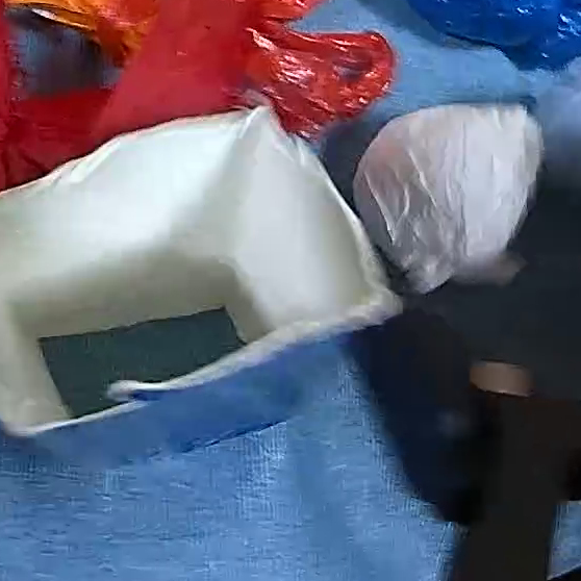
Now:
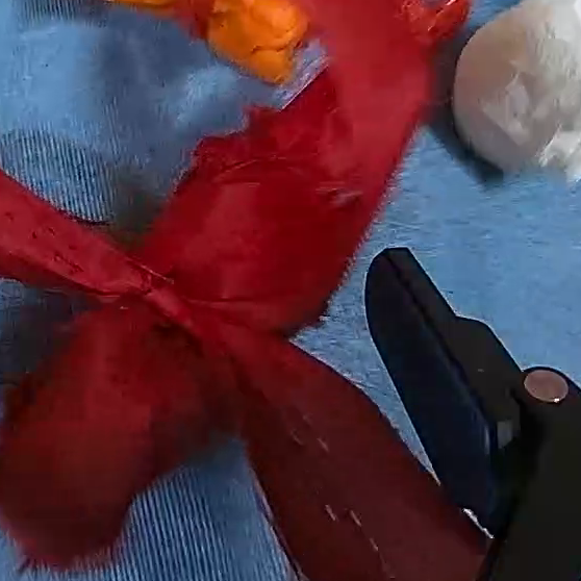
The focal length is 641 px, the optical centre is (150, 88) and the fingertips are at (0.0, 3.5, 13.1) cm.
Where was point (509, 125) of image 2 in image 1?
[390, 221]
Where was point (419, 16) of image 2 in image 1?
[328, 85]
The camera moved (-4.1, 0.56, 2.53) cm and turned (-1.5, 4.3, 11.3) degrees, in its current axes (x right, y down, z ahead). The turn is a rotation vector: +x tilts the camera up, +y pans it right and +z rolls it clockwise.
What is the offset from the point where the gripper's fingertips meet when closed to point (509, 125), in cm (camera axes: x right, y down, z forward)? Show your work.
Same point in image 1: (390, 221)
Lens distortion: too large to triangulate
Estimated depth: about 15.2 cm
Right of the camera: about 9.6 cm
Down from the camera: about 1.0 cm
From the fingertips = (right, down, depth) - fingertips = (9.6, 1.0, 15.2) - (0.0, 3.5, 13.1) = (9.6, -2.5, 2.1) cm
Between the fingers? no
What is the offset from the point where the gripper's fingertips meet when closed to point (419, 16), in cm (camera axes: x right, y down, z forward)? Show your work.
Same point in image 1: (328, 85)
Lens distortion: too large to triangulate
Estimated depth: about 18.2 cm
Right of the camera: about 8.2 cm
Down from the camera: about -2.2 cm
From the fingertips = (right, down, depth) - fingertips = (8.2, -2.2, 18.2) - (0.0, 3.5, 13.1) = (8.2, -5.7, 5.1) cm
Between the fingers? no
